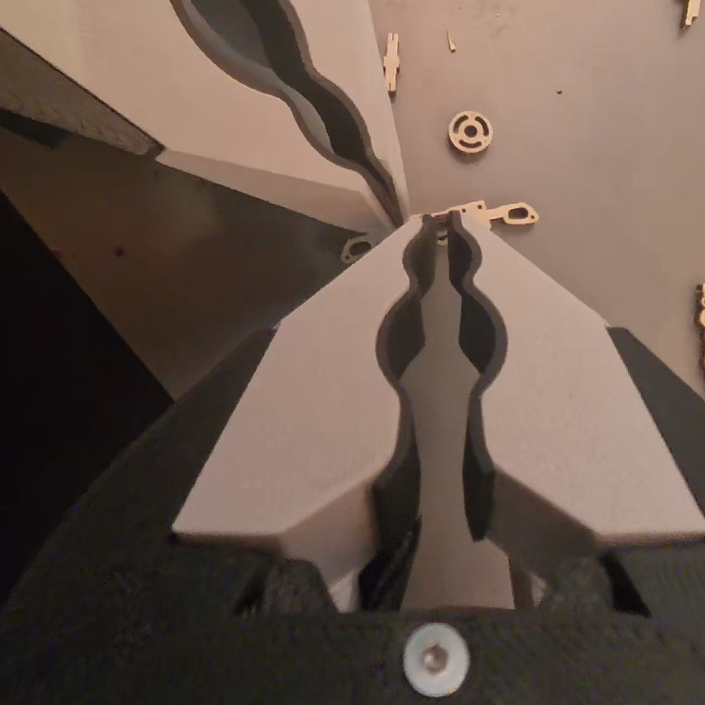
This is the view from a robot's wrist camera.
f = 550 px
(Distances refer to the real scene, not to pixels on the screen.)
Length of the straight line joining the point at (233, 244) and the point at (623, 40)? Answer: ~134 millimetres
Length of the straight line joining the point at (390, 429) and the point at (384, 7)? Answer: ~140 millimetres
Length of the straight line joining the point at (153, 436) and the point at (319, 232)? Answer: ~89 millimetres
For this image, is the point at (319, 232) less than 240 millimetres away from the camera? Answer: Yes
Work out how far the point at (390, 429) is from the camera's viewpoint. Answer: ~79 millimetres
